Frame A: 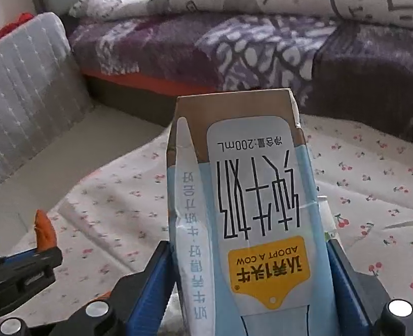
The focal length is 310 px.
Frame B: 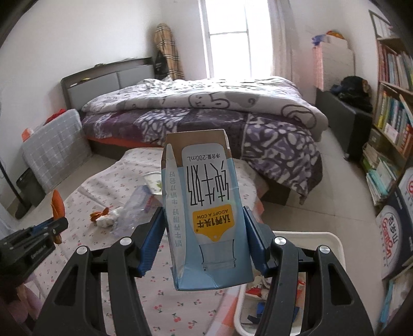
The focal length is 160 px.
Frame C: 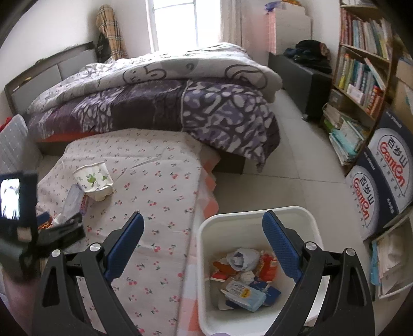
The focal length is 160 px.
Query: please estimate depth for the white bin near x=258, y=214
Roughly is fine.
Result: It's about 269 millimeters away.
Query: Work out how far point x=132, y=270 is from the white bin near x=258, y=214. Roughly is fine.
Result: Straight line: 241 millimeters.
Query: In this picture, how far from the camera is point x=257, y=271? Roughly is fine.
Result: Approximately 366 millimeters.
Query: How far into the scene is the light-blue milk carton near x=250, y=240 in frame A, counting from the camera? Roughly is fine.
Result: The light-blue milk carton near x=250, y=240 in frame A sits about 100 millimeters away.
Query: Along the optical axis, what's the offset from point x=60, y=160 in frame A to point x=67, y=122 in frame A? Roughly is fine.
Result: Around 179 millimeters deeper.
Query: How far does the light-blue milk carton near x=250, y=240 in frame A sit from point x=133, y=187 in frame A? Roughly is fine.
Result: Somewhere around 371 millimeters.
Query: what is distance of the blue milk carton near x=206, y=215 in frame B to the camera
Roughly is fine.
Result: Estimated at 98 millimeters.
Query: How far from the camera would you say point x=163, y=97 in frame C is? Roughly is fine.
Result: It's roughly 437 millimeters from the lens.
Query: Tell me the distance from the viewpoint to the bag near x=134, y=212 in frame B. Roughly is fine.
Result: The bag near x=134, y=212 in frame B sits about 332 millimeters away.
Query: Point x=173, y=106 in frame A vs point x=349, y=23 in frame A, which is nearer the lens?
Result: Point x=349, y=23 in frame A.
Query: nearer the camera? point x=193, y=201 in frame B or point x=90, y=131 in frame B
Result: point x=193, y=201 in frame B
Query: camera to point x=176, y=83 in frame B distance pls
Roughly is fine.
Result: Looks like 1711 millimeters.
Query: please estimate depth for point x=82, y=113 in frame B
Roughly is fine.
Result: It's about 1314 millimeters away.
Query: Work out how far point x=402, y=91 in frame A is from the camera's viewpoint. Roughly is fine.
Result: Roughly 378 millimeters.
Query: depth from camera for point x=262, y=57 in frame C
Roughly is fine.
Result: Maybe 1753 millimeters.
